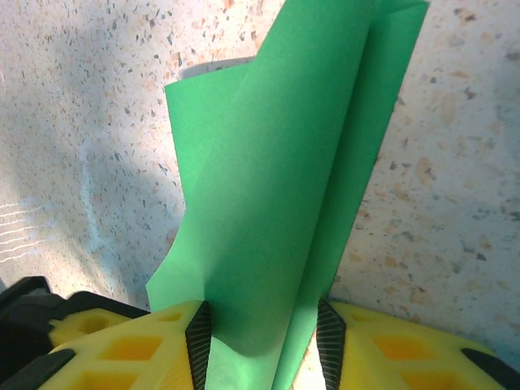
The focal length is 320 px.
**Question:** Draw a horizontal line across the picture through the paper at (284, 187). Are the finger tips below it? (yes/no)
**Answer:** yes

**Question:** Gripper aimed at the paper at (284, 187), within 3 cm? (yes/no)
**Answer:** no

